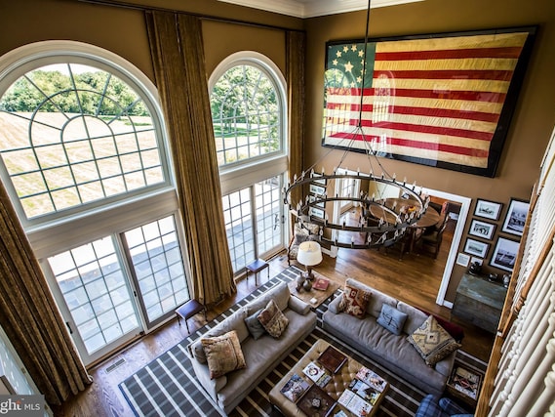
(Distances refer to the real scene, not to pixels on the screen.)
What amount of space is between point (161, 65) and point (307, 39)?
339cm

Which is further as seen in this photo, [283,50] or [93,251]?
[283,50]

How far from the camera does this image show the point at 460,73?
4375 millimetres

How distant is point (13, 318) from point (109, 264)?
4.20ft

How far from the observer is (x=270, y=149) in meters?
6.52

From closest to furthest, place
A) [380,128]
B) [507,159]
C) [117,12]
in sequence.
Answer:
[117,12] < [507,159] < [380,128]

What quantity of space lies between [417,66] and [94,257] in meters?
5.81

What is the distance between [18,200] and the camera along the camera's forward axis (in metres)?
3.62

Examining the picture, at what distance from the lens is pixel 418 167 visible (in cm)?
525

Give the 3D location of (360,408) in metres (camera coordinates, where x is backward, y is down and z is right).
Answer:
(-3.62, 2.47, 1.03)

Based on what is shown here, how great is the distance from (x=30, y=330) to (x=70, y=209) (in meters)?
1.51

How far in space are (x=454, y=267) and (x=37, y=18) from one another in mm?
6883

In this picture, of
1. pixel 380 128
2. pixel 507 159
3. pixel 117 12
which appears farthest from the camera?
pixel 380 128

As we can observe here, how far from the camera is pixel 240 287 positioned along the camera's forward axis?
20.9ft

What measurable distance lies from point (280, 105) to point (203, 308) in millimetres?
4331

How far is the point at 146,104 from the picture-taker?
436 centimetres

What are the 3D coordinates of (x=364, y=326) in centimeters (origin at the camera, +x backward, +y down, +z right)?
(-481, 194, 143)

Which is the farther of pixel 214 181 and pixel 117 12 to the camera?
pixel 214 181

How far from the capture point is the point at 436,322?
4340 mm

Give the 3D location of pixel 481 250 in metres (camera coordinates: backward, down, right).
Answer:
(-4.97, 0.72, 3.51)

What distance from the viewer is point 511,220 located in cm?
452

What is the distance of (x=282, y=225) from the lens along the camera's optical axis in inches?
293

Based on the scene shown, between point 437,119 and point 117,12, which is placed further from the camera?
point 437,119
